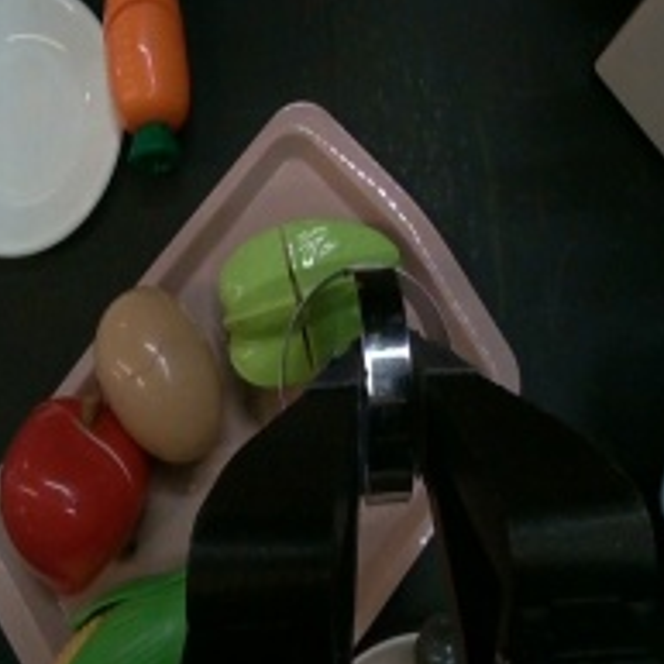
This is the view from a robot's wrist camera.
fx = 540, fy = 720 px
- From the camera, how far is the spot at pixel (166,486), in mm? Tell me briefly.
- 234 millimeters from the camera.
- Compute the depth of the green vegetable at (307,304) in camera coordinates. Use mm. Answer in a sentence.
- It's 203 millimeters away.
